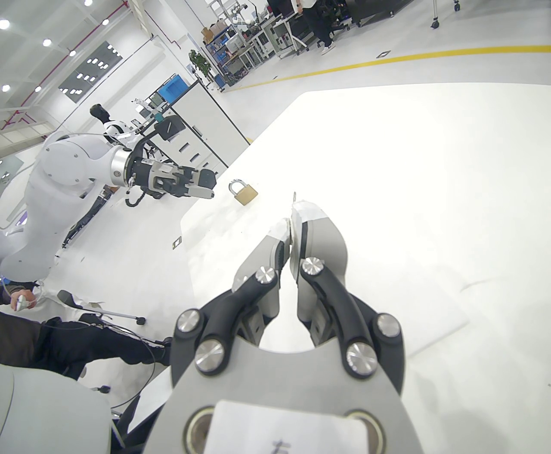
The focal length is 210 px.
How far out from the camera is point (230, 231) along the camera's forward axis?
17.57 inches

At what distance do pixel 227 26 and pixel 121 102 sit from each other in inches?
126.65

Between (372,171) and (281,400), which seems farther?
(372,171)

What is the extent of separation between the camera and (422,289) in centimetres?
19.4

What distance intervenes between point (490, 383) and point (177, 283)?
1.984 metres

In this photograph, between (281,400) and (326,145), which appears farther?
(326,145)

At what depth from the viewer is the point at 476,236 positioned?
193mm

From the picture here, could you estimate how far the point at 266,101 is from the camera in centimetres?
358.9

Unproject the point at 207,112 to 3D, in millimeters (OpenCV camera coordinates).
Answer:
(-768, -1108, 2118)

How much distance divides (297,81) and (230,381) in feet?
13.134

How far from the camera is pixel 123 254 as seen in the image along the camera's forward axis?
2.842 m

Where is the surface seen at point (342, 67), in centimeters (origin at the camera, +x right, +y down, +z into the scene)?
(79.7, -197.0, 262.7)

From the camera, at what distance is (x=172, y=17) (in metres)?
4.595

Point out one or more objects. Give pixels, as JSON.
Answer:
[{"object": "key", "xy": [294, 198]}]

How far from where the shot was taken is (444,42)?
168.9cm

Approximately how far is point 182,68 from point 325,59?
4.097 meters

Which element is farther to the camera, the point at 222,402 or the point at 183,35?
the point at 183,35

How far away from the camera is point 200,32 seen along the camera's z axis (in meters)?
4.820
